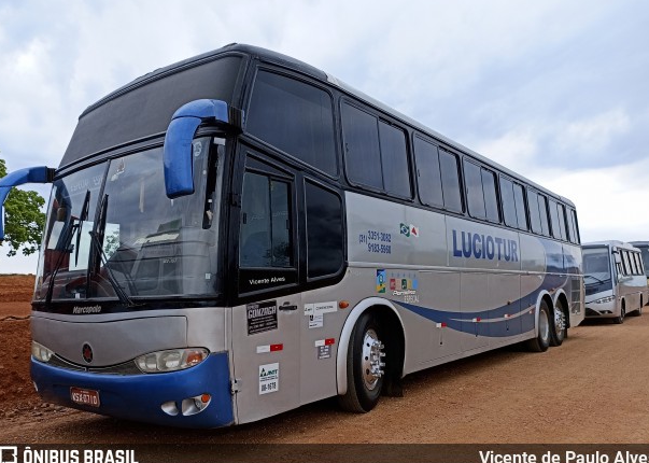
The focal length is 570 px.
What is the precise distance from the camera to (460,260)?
29.8ft

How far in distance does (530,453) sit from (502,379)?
4.07 meters

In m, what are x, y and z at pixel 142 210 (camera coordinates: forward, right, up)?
(4.94, -1.57, 0.18)

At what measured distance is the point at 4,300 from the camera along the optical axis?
23.8 meters

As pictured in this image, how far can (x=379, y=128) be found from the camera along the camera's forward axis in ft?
24.7

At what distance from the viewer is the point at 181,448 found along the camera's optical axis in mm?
5317

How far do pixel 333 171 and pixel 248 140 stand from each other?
4.87 ft

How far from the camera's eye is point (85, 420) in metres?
6.50

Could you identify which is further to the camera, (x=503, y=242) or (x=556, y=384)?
(x=503, y=242)

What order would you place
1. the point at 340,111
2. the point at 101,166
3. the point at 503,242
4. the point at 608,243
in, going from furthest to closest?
the point at 608,243
the point at 503,242
the point at 340,111
the point at 101,166

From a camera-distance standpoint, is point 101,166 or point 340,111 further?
point 340,111

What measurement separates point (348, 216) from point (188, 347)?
260cm

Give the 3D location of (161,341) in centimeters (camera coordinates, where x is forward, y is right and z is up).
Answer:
(450, -128, -87)

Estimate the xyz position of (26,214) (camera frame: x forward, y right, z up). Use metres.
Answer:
(25.47, -13.31, 0.75)

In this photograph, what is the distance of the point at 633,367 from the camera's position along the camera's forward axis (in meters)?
9.68

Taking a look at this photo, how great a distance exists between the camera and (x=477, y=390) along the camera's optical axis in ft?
26.4

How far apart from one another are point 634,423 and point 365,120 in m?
4.55

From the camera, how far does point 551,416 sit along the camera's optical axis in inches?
252

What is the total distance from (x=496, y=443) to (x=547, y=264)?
899 cm

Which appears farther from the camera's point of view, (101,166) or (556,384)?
(556,384)

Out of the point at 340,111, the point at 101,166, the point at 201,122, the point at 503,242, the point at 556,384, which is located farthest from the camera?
the point at 503,242

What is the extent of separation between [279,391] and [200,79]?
299 cm

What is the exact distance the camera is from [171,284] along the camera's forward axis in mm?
4602
